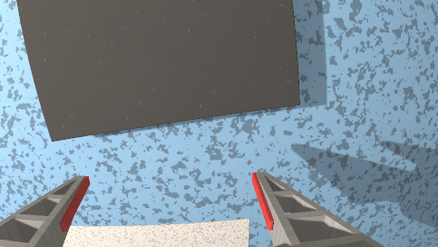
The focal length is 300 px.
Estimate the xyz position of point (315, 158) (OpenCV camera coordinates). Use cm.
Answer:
(9.3, 3.3, 27.5)

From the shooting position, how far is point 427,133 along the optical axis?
0.278 m

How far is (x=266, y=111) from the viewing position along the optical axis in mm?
255

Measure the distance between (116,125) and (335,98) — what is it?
0.618 ft

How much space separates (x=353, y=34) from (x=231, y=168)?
16.5 centimetres

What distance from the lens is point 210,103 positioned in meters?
0.208

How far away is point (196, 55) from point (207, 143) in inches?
3.60

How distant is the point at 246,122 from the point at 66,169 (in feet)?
0.580

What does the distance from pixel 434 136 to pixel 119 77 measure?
0.333 m

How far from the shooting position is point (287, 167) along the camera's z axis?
0.276 metres

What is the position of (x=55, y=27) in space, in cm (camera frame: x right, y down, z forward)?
(-11.4, -6.9, 17.8)

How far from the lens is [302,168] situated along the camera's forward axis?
0.912 ft

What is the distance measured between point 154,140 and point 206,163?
5.2cm

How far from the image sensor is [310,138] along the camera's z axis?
10.54 inches

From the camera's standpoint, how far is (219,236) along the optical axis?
298 millimetres

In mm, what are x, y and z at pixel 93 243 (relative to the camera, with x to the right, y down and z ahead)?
(-140, 134, 292)

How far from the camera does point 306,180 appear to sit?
0.283 meters

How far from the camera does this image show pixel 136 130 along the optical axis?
0.252 metres
